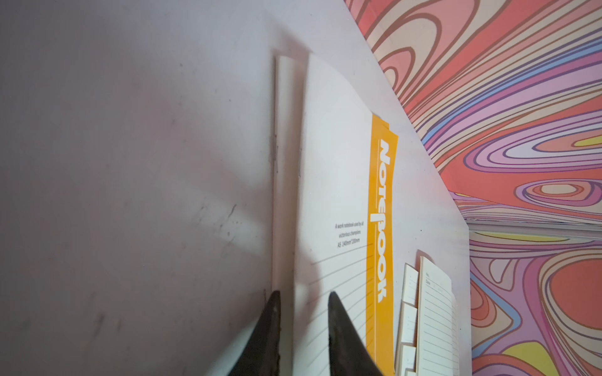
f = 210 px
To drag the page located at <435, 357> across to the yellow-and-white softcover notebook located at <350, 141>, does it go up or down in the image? up
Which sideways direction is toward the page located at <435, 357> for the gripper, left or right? right
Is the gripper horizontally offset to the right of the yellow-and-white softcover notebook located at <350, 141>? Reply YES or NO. NO.
